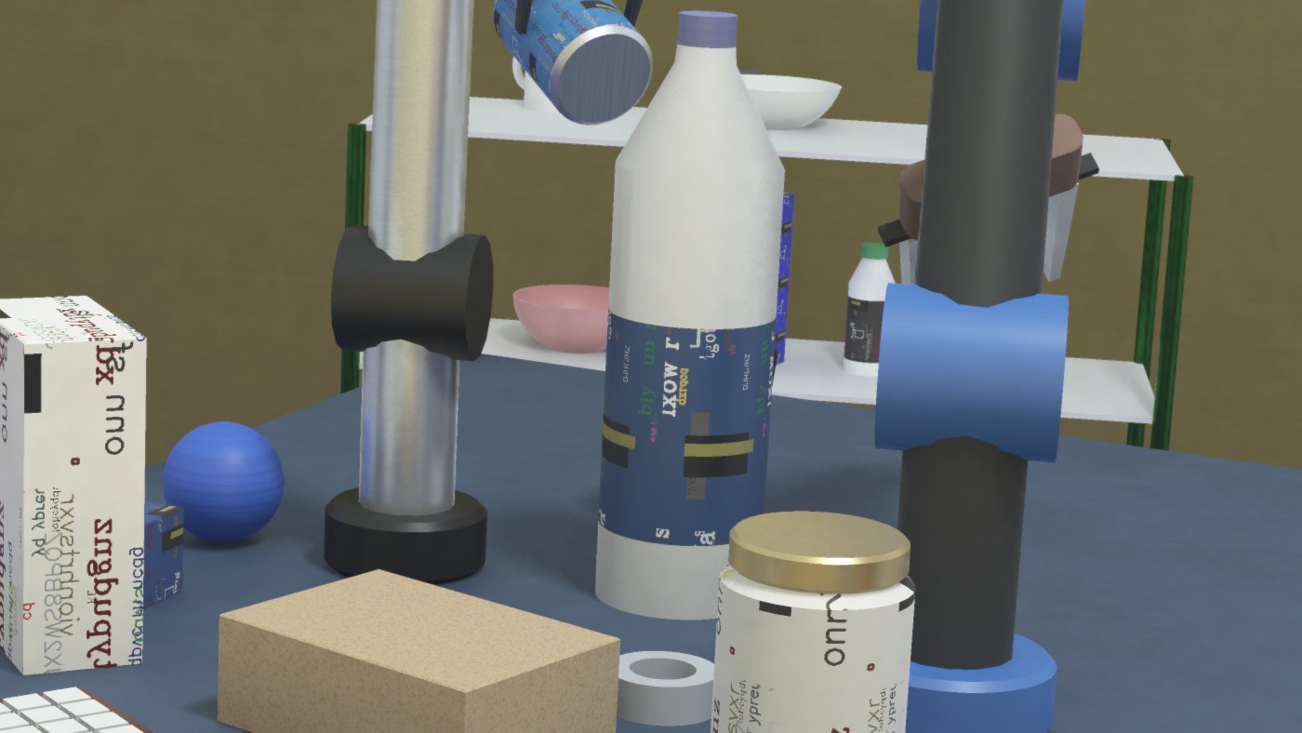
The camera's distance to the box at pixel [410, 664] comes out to 4 ft.
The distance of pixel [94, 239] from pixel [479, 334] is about 10 ft.
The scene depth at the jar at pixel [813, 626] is 4 ft.
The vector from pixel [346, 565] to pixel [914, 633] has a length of 1 ft.
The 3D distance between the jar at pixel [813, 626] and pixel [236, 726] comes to 1 ft.
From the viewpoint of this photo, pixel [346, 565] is 5 ft away.
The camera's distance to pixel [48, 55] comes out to 14 ft.
